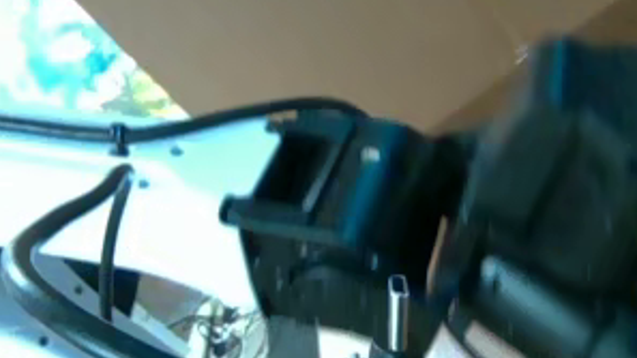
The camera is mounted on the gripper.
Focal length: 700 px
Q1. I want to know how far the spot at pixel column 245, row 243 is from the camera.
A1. Looks like 0.256 meters.

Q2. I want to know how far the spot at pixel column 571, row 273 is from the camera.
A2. Looks like 0.214 meters.

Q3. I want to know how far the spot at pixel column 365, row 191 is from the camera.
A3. Looks like 0.243 meters.

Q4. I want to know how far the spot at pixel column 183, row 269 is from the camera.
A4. Looks like 0.280 meters.

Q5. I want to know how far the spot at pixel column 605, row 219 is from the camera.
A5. Looks like 0.196 meters.

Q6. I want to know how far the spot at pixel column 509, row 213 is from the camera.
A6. Looks like 0.214 meters.

